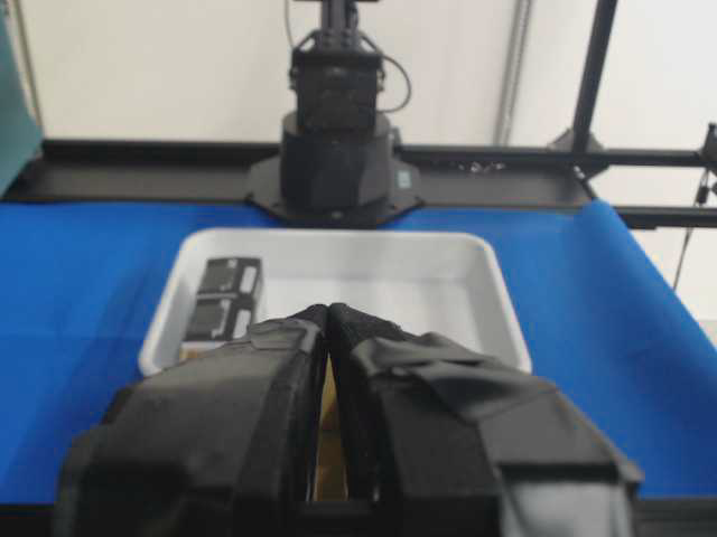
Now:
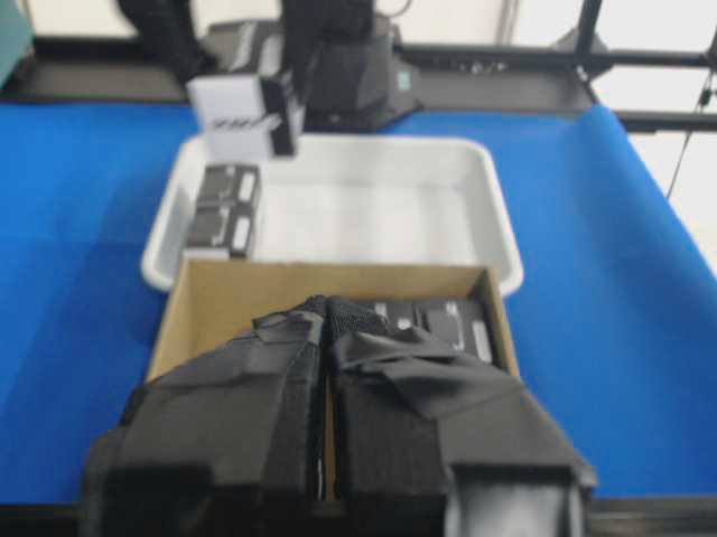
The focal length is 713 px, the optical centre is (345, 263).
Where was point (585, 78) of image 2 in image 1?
[583, 177]
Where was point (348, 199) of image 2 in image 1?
[351, 293]
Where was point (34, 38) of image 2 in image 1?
[43, 142]
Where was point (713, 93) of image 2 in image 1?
[710, 190]
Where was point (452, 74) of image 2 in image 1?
[451, 174]
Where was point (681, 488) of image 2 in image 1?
out of view
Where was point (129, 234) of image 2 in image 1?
[129, 329]
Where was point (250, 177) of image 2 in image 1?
[252, 270]
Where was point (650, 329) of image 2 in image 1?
[664, 422]
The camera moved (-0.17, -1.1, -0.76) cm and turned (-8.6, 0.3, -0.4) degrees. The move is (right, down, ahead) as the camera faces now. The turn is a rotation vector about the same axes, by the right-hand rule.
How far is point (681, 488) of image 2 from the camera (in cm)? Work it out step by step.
Match in image 1: out of view, so can't triangulate
Depth by eye ≈ 44.3 cm
